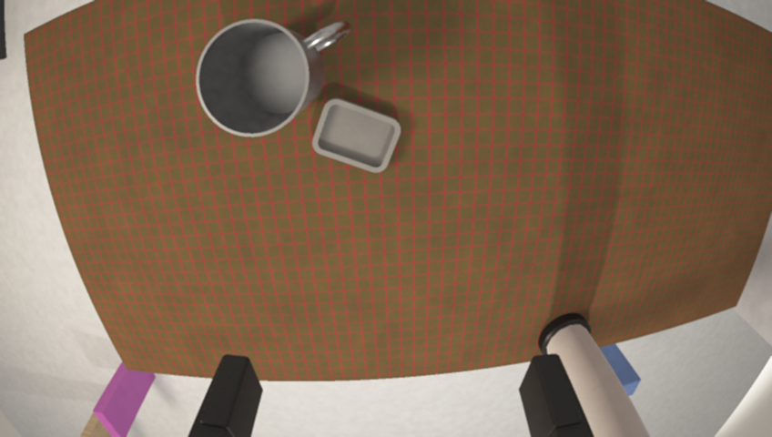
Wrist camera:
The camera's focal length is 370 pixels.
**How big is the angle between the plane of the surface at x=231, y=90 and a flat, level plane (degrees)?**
89

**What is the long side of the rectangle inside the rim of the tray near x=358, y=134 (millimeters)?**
73

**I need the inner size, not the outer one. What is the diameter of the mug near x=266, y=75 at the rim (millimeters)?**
88

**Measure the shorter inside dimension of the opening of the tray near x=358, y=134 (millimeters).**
51

